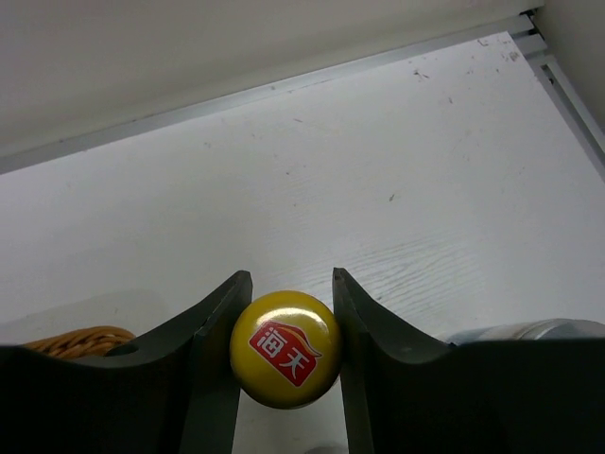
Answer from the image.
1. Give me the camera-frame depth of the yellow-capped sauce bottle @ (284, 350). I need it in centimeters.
It's 10.4 centimeters away.
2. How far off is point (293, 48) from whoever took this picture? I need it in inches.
14.0 inches or so.
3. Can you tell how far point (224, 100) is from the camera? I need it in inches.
About 14.8 inches from the camera.
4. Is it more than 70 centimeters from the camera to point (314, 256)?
No
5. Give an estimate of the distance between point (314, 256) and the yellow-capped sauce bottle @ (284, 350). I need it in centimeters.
Just about 21.4 centimeters.
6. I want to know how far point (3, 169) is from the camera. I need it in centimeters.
It's about 35.4 centimeters away.
